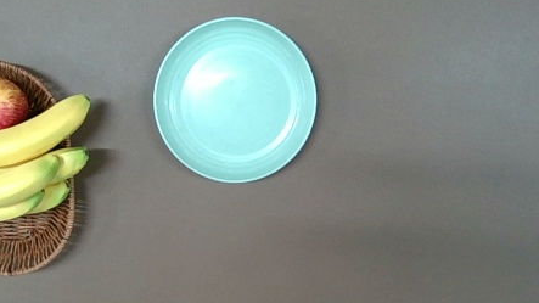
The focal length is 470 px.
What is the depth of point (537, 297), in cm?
62.0
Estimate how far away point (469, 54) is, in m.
0.57
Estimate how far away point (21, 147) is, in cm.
53.6
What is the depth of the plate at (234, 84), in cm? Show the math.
True size: about 19.8 cm
Edge pixels: (234, 17), (234, 181)
Size in the image = 181 - 17 = 164 px
Depth = focal length * true size / size in the image = 470 * 19.8 / 164 = 56.7 cm
